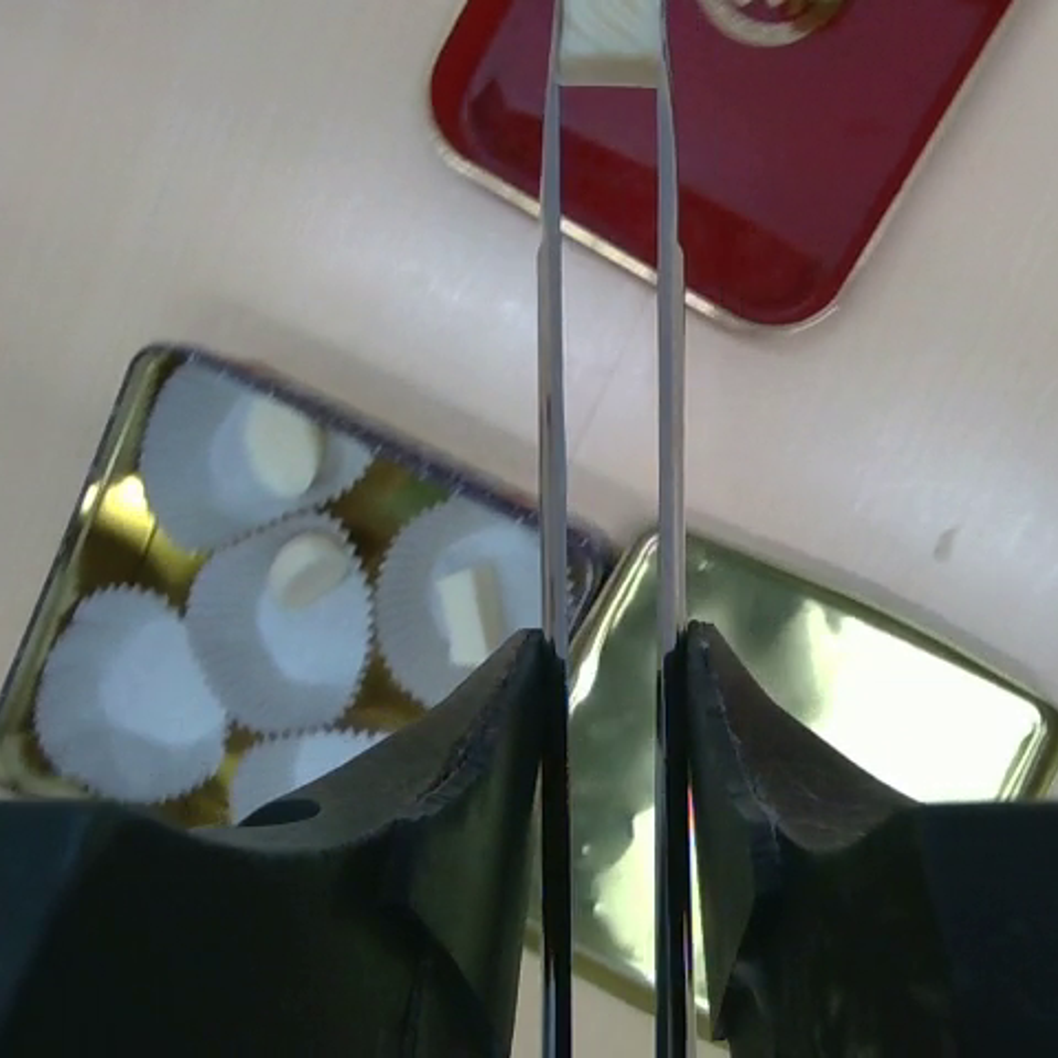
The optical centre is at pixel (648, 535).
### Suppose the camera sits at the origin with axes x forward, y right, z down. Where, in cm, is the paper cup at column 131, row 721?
[32.4, -19.4, 7.0]

